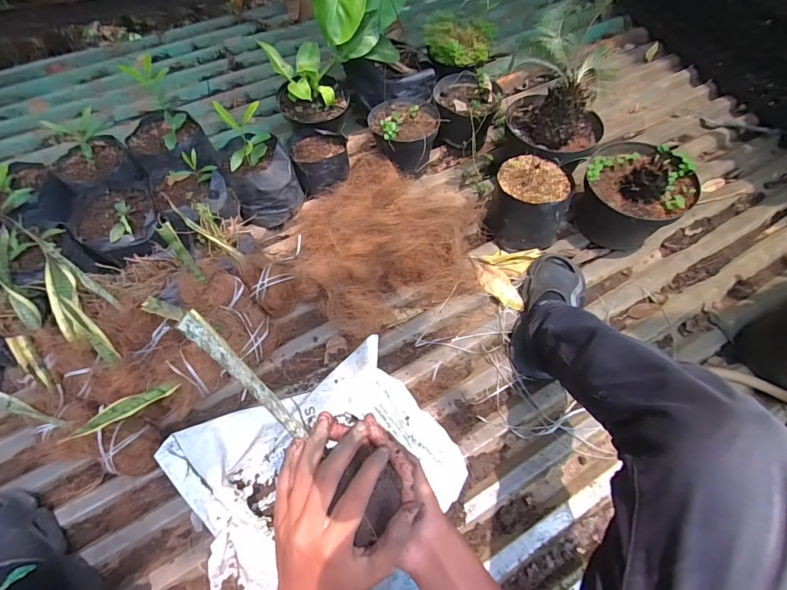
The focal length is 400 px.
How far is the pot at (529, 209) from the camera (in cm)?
86.3
